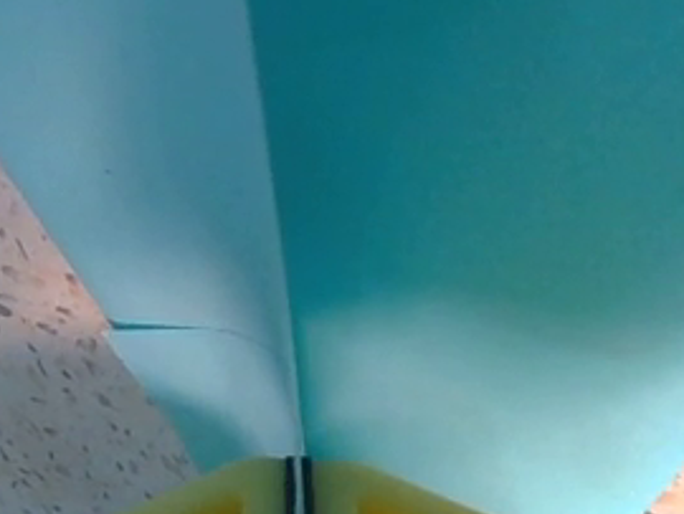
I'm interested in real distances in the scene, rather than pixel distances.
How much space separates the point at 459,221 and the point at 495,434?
29mm

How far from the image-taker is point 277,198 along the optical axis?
10.9 cm

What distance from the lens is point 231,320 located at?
0.13 metres

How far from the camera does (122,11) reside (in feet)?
0.34

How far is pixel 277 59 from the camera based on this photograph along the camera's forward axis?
0.318ft

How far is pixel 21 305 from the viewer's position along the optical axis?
0.15 metres

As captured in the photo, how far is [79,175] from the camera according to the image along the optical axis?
0.408 ft

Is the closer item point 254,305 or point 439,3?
point 439,3

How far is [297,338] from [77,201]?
0.113ft

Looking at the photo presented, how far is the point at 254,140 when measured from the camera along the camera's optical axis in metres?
0.10

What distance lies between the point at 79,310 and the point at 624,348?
79mm

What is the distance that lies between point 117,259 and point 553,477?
6.1 cm

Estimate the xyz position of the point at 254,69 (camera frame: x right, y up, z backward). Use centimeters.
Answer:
(-0.9, 1.9, -9.9)

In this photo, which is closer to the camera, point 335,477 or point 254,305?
point 335,477

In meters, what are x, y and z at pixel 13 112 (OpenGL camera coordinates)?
(-0.042, 0.018, -0.123)

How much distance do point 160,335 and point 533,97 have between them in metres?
0.07

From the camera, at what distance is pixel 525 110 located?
0.09 meters

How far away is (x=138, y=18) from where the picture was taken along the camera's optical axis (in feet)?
0.34

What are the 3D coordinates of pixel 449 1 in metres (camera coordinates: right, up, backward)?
(0.009, 0.022, -0.085)
